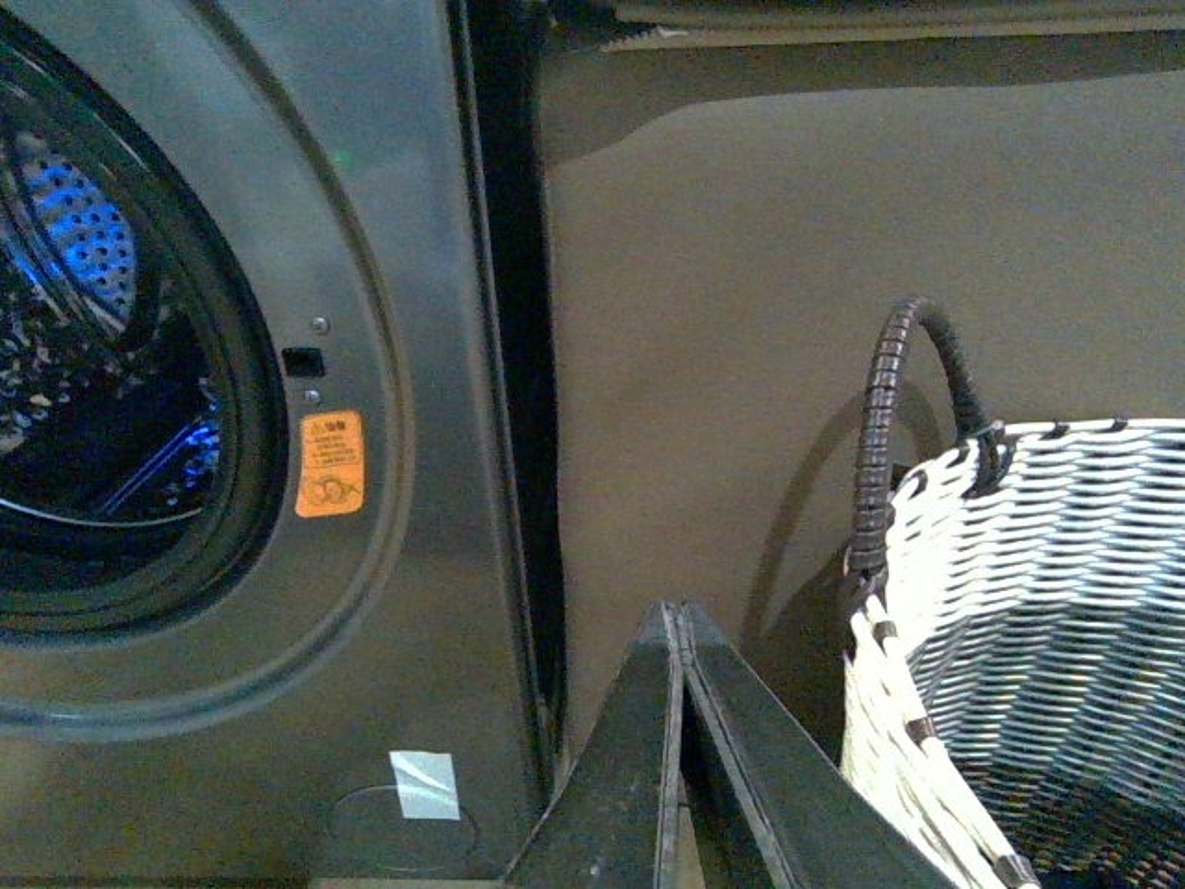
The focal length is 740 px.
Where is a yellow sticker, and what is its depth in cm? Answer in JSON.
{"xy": [328, 465], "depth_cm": 37.7}
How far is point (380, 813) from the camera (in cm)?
51.7
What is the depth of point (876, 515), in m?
0.244
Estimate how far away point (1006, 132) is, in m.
0.300
